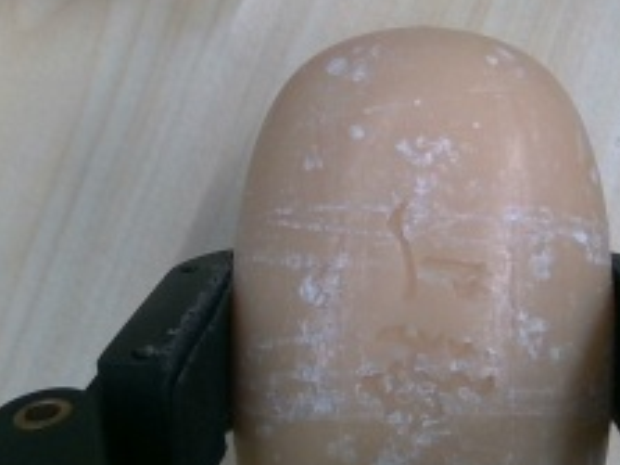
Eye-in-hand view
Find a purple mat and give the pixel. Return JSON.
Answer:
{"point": null}
